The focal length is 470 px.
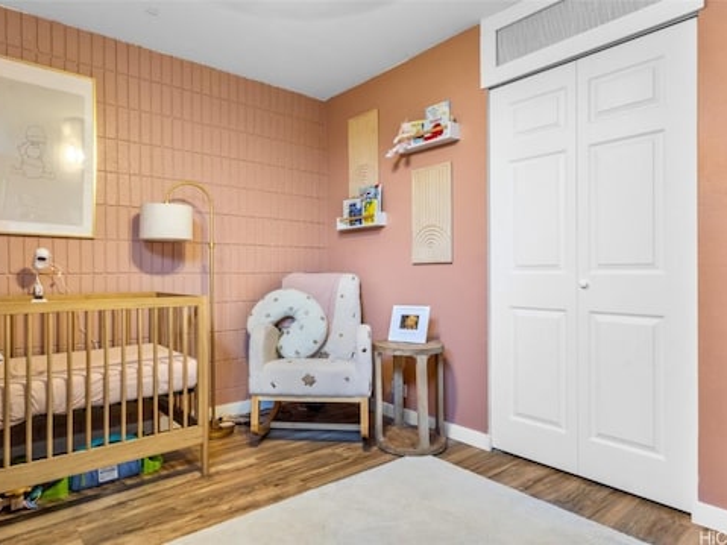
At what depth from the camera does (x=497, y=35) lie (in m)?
2.52

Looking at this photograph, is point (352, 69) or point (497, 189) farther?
point (352, 69)

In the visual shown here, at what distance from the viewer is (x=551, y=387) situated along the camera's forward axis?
7.73 feet

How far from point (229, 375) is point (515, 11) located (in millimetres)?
2715

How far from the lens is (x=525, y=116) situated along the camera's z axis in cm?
244

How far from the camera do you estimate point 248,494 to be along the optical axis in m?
2.00

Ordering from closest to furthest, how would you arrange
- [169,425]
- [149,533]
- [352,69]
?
1. [149,533]
2. [169,425]
3. [352,69]

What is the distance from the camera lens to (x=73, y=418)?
6.79ft

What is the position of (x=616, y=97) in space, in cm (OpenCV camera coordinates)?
(108, -75, 213)

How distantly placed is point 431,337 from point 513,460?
784 millimetres

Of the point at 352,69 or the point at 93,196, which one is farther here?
the point at 352,69

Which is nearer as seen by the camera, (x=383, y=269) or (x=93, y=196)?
(x=93, y=196)

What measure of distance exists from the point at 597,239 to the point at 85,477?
2.53 m

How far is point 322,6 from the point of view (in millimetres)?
2368

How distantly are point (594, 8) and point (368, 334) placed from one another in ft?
6.12

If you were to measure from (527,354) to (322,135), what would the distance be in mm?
2246

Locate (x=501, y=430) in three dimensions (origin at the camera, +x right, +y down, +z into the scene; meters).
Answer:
(0.72, 0.84, 2.56)

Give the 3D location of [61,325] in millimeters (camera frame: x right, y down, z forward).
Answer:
(-1690, 298, 2451)

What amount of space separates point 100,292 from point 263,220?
1.20 m

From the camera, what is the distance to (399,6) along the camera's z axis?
95.1 inches

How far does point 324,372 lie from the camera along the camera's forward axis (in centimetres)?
256

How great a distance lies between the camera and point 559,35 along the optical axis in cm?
227

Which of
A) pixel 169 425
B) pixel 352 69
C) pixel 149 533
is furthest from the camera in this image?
pixel 352 69
